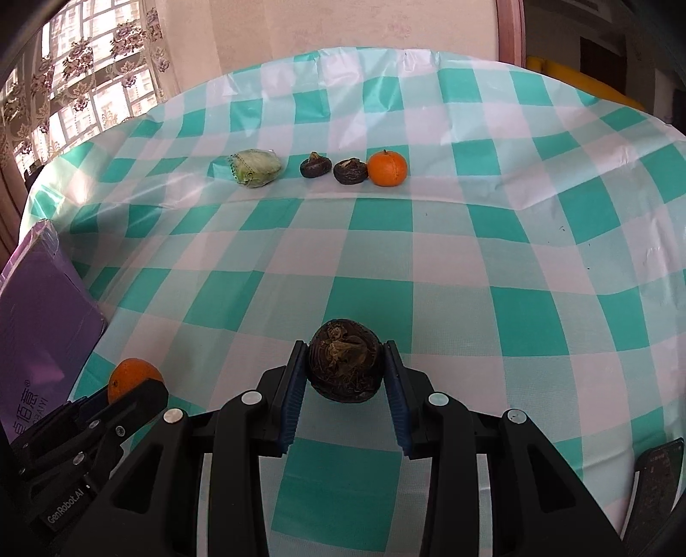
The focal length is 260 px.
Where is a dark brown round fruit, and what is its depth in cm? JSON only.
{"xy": [344, 354], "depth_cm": 10.6}
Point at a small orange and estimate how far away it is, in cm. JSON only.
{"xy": [386, 167], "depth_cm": 25.5}
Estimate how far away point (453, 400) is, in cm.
7.7
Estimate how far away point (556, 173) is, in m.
0.191
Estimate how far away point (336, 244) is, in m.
0.217
